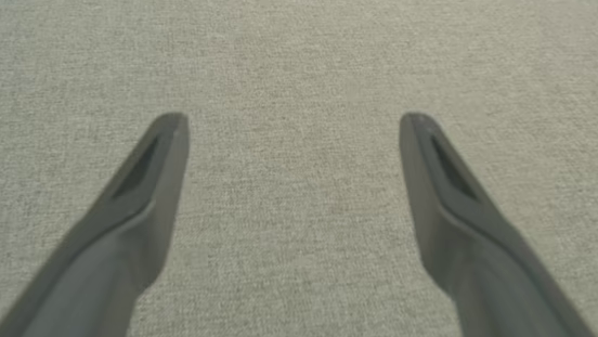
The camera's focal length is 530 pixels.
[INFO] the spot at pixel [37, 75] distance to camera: 0.242 m
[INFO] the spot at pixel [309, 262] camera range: 0.192 m
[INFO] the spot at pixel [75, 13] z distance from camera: 0.282 m
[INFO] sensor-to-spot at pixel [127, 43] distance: 0.266 m
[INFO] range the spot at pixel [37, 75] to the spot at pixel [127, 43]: 0.047 m
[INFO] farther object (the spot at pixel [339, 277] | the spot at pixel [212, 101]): The spot at pixel [212, 101]
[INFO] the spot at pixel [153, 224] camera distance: 0.083 m
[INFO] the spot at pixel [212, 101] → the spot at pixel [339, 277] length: 0.101 m
